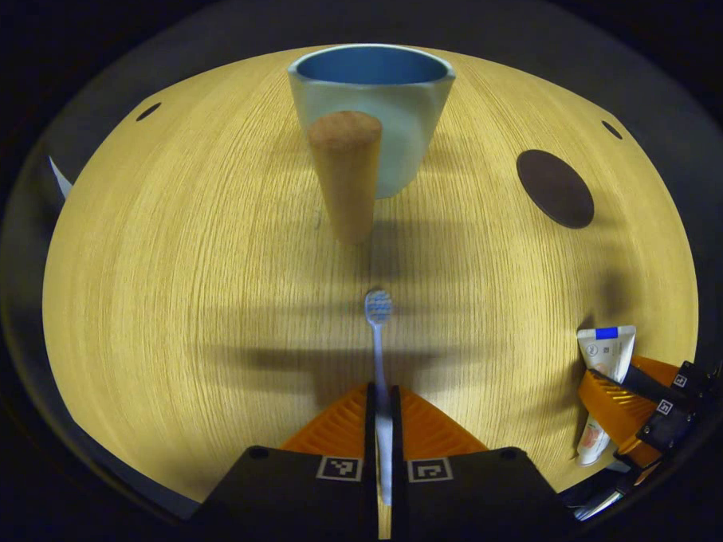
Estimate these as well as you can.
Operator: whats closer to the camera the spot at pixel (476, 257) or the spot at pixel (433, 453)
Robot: Looks like the spot at pixel (433, 453).
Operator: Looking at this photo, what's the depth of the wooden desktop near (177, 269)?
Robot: Looks like 16.6 cm.
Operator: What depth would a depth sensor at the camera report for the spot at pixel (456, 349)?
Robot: 15.2 cm, roughly.
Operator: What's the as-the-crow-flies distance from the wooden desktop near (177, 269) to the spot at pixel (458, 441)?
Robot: My estimate is 21.8 cm.
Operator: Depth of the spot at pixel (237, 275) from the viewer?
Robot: Around 16.8 cm.
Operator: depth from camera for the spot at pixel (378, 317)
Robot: It's about 15.6 cm away.
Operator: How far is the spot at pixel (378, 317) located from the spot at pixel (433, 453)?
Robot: Around 10.3 cm, point to point.
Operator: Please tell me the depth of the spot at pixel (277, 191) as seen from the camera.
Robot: 18.3 cm or so.
